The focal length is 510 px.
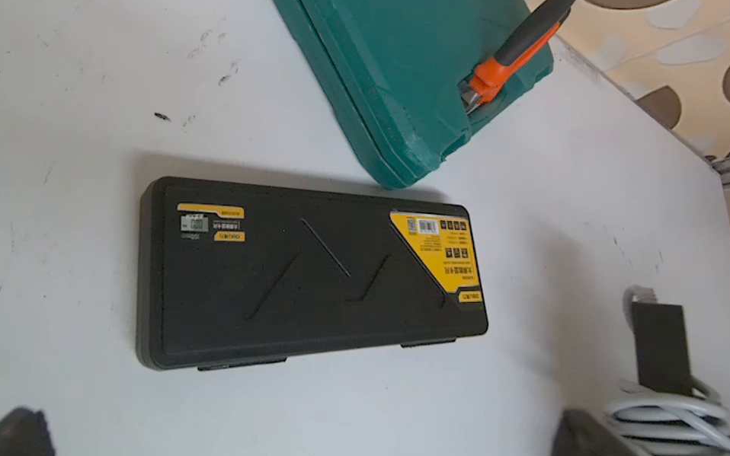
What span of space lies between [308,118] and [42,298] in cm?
19.5

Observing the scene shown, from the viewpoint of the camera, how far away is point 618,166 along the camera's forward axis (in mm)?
643

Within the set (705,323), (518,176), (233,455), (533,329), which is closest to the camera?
(233,455)

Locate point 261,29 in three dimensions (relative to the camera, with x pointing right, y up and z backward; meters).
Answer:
(-0.073, 0.131, -0.338)

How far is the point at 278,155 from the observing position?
329 mm

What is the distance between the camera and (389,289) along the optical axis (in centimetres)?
33.6

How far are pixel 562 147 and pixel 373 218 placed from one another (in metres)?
0.318

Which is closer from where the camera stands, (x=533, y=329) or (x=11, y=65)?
(x=11, y=65)

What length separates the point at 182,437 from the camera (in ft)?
0.859

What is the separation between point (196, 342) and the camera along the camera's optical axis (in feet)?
0.814

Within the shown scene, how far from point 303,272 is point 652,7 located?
0.558 meters

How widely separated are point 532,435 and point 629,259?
0.255 meters

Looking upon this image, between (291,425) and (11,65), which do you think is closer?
(11,65)

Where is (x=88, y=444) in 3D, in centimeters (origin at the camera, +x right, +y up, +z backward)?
(-12.7, -9.1, -23.3)

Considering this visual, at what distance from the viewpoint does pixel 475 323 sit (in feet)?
1.247

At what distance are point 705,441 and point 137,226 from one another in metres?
0.382

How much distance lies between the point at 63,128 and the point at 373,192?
0.209m

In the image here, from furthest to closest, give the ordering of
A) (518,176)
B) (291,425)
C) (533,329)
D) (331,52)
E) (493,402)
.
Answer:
1. (518,176)
2. (533,329)
3. (493,402)
4. (331,52)
5. (291,425)

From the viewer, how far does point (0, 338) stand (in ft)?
0.708

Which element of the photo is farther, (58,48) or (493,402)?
(493,402)

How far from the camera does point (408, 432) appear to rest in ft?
1.168

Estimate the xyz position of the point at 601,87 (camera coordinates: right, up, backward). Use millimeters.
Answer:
(291, 169, -665)

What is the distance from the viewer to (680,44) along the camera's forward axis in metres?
0.666
